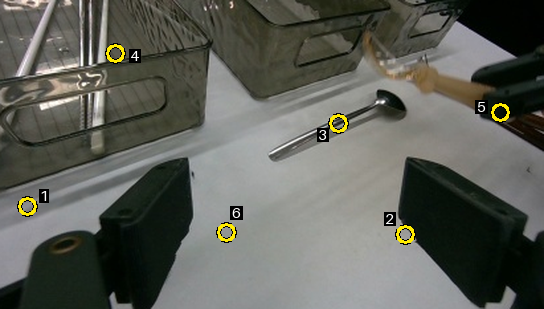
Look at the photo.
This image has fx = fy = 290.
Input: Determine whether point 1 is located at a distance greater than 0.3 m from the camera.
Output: No
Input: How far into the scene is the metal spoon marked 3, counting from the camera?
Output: 0.271 m from the camera.
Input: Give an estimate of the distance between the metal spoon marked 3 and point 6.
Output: roughly 0.147 m
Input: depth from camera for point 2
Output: The camera is 0.218 m from point 2.
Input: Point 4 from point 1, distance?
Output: Somewhere around 0.159 m.
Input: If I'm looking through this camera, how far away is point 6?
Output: Maybe 0.191 m.
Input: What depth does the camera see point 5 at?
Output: Depth: 0.180 m.
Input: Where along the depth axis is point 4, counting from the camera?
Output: I'd estimate 0.270 m.
